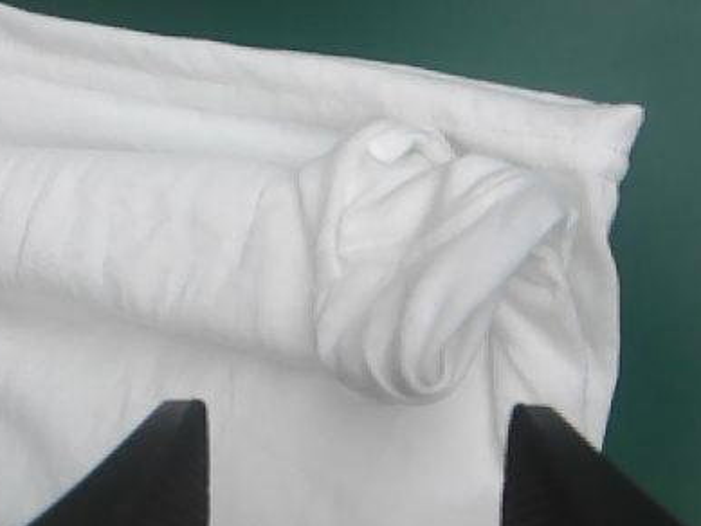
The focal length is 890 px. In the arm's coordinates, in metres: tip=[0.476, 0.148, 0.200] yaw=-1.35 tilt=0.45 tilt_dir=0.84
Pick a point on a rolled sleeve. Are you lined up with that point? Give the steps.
Rolled sleeve: pixel (431, 283)
Going straight down, the gripper lands at: (422, 401)
Gap right in the image ≈ 0.001 m
Gap up in the image ≈ 0.022 m
Image right, in the arm's axes = (cos(yaw), sin(yaw)) = (cos(-1.35), sin(-1.35)) = (0.219, -0.976)
Image up, in the arm's axes = (-sin(yaw), cos(yaw)) = (0.976, 0.219)
Move = gap right × image right + gap up × image up = 0.001 × (0.219, -0.976) + 0.022 × (0.976, 0.219) = (0.022, 0.004) m
New position = tip + move = (0.476, 0.148) + (0.022, 0.004) = (0.498, 0.152) m
Distance to move = √(0.022² + 0.004²) = 0.022 m
Lined up (within 0.02 m)? 0.022 ≥ 0.02, so no
